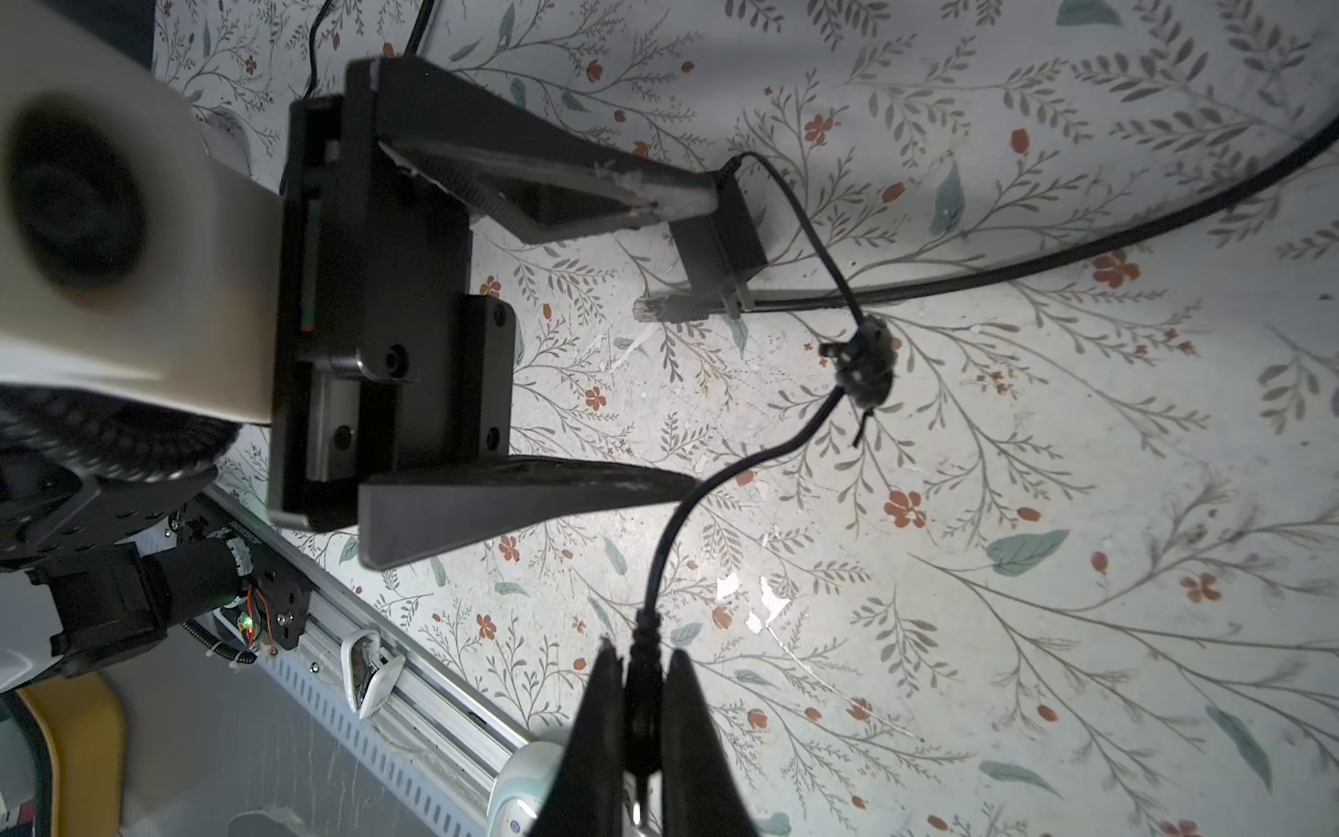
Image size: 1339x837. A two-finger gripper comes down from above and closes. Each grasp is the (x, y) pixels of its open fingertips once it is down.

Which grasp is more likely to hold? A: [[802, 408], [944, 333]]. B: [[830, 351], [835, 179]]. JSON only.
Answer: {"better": "A", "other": "finger_hits_object"}

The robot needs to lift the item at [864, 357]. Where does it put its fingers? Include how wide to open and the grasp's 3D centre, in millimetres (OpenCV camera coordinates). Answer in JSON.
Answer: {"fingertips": [[837, 423], [893, 299]], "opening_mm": 47, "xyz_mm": [82, -15, 175]}

